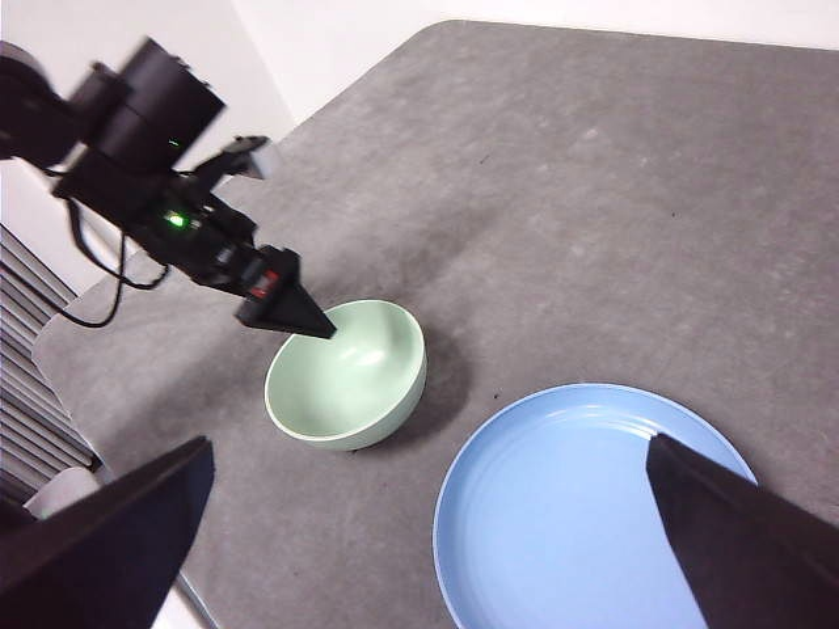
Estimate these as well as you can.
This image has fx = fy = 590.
Which way to the blue plate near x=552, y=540 from the tool tip, left or right?
A: left
B: right
B: right
For the next grasp on the bowl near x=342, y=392, shift left or shift right?
A: left
B: right
A: left
Where is the blue plate vertically relative to where my hand is pointing, in the wrist camera image?
A: 20.4 cm up
B: 20.4 cm down
B: 20.4 cm down
what depth is the blue plate at
A: 38.3 cm
B: 80.2 cm
A: 38.3 cm
